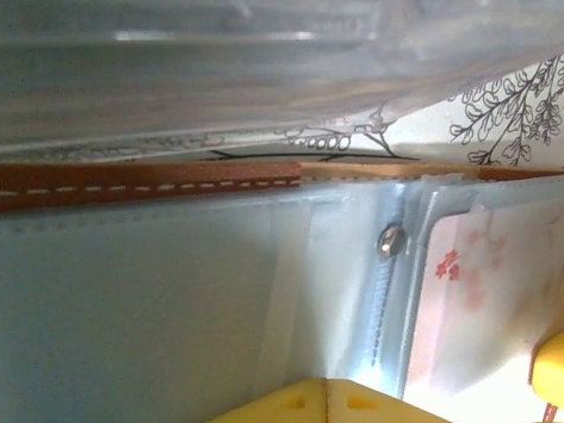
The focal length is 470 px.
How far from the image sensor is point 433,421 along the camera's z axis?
0.068m

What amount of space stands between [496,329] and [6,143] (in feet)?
0.344

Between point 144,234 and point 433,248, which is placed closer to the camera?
point 144,234

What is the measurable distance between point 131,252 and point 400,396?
0.065 m

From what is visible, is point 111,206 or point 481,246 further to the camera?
point 481,246

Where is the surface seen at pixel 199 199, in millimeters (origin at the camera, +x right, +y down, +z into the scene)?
(-12, -2, 69)

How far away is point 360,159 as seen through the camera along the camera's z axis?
0.085 metres

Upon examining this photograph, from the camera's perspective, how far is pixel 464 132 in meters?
0.093

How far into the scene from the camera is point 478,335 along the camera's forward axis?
4.11 inches

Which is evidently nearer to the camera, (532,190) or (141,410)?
(141,410)

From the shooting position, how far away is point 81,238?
0.062m

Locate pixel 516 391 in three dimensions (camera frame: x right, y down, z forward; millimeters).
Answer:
(66, 51, 124)

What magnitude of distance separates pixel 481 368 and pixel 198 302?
7.7 centimetres

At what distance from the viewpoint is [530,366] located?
0.122 metres

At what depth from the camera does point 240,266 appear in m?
0.074

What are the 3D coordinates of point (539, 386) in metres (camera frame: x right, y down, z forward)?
(0.071, 0.048, 0.120)

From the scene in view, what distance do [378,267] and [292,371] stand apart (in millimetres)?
25

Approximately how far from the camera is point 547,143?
105 mm

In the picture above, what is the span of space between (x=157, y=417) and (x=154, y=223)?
3.3 cm

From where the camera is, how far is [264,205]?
0.073 meters
